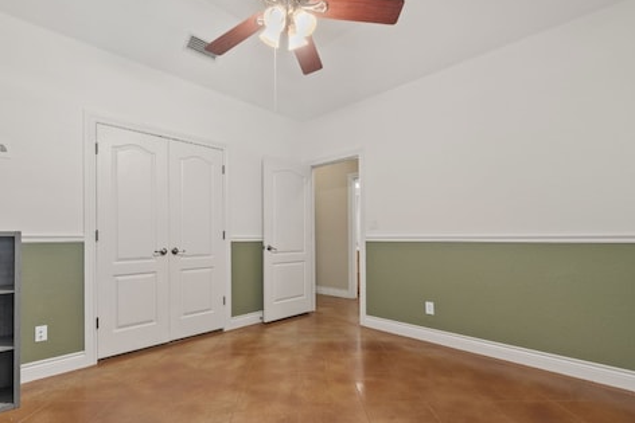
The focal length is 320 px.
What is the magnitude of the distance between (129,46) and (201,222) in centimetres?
167

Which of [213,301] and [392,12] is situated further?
[213,301]

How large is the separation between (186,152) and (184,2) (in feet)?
4.11

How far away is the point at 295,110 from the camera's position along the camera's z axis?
13.9 ft

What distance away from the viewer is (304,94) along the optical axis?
13.0ft

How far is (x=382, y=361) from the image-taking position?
2.61 meters

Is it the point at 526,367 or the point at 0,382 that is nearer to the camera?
the point at 0,382

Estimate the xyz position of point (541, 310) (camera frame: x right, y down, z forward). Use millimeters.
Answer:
(1705, 784, 2603)

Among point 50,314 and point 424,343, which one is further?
point 424,343

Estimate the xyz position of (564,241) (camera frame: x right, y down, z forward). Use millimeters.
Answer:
(1801, 237, 2554)

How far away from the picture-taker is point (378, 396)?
6.63 feet

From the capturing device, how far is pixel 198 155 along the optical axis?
3324 mm

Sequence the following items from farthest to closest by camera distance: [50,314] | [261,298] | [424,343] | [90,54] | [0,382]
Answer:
[261,298] > [424,343] > [90,54] > [50,314] > [0,382]

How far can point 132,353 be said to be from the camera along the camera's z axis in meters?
2.63

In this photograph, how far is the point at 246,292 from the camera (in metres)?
3.68

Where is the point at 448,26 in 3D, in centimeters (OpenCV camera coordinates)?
(104, -150, 289)

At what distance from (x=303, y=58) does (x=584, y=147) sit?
6.93ft

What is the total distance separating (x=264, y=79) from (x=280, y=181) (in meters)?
1.16

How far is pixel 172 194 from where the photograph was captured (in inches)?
121

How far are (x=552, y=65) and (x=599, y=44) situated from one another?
0.26m

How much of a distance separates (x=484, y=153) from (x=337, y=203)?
2.96m

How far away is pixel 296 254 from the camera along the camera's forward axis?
414 centimetres

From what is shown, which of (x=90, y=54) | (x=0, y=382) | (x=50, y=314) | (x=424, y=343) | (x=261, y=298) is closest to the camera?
(x=0, y=382)
